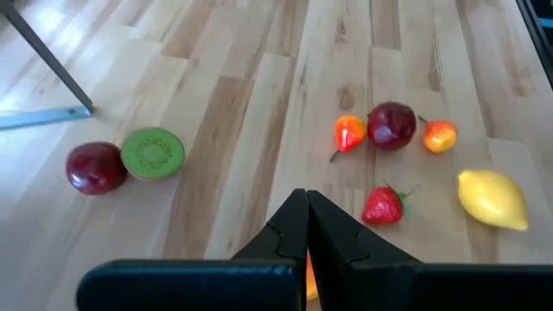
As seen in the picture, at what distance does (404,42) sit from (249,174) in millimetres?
284

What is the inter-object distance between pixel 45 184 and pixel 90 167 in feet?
0.246

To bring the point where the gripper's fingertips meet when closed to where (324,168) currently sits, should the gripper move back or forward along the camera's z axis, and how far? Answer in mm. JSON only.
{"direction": "forward", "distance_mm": 168}

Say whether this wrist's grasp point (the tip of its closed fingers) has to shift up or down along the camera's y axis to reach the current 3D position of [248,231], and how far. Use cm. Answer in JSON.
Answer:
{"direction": "down", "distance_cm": 4.5}

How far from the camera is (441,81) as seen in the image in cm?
34.3

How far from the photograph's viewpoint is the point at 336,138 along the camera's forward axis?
0.285m

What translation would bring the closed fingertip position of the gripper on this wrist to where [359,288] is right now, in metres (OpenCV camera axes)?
(0.005, 0.006, -0.057)

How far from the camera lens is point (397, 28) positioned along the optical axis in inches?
15.38

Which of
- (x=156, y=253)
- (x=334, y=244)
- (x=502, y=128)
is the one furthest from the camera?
(x=502, y=128)

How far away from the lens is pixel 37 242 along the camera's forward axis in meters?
0.232

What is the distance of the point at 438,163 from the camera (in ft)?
0.936

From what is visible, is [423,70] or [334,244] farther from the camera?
[423,70]

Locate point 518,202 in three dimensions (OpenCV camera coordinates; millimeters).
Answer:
(198, 37, 228)

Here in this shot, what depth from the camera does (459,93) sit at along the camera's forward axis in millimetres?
335

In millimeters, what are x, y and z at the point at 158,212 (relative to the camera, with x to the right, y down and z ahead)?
(-107, 50, 249)

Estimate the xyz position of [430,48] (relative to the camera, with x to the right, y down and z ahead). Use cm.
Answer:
(20.5, -14.6, 37.2)

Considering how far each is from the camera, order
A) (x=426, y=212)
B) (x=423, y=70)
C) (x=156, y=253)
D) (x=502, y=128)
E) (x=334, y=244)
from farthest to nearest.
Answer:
(x=423, y=70), (x=502, y=128), (x=426, y=212), (x=156, y=253), (x=334, y=244)

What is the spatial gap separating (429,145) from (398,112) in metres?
0.054

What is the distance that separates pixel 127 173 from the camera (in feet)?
0.824

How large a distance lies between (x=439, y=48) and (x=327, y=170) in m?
0.251

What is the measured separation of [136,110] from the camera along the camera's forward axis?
304 mm

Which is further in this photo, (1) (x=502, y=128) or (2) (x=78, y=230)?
(1) (x=502, y=128)

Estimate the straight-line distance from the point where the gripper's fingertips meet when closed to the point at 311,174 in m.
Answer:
0.166

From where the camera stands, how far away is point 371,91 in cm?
33.1

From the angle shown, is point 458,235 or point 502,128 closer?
point 458,235

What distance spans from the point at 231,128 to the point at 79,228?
0.536 ft

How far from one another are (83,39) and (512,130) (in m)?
0.531
